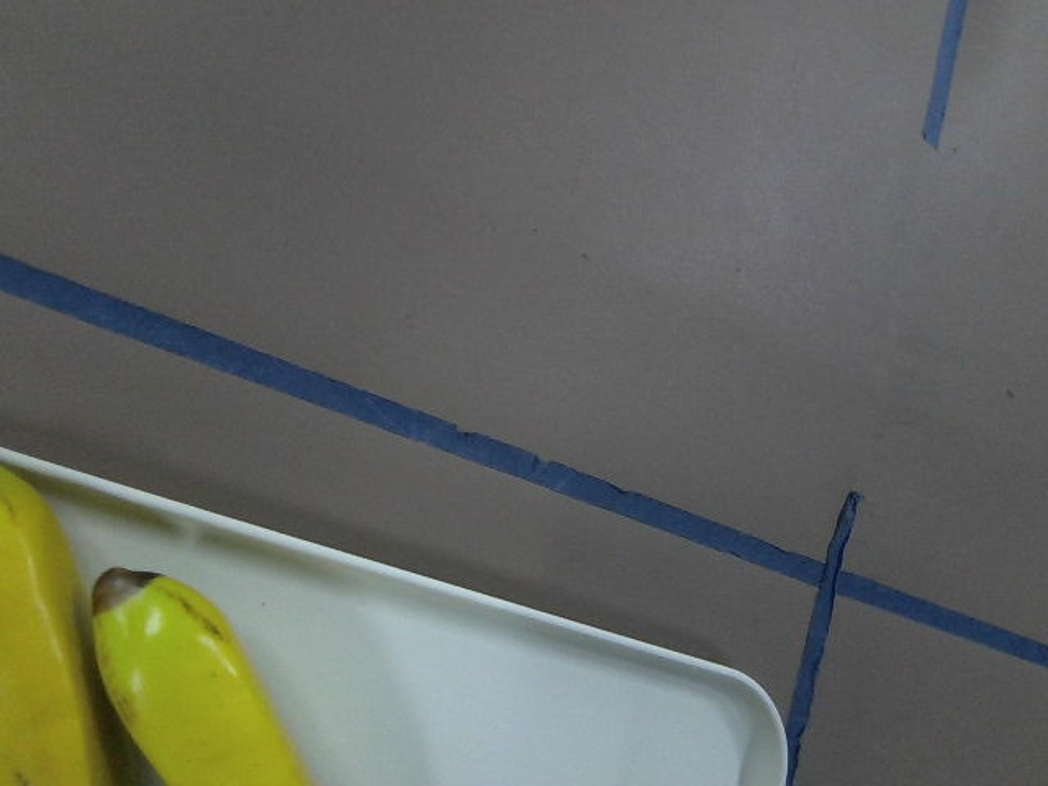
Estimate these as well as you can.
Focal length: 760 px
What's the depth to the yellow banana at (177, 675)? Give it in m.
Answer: About 0.189 m
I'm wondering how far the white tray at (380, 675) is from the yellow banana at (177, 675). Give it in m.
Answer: About 0.070 m
